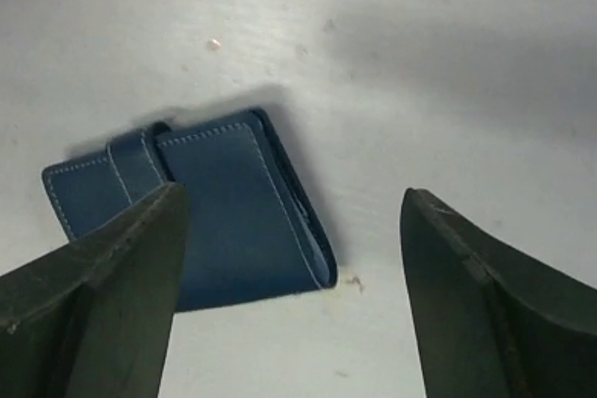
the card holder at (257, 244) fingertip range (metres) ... 0.076
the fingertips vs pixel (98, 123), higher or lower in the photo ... lower
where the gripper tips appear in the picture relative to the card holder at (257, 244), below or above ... above
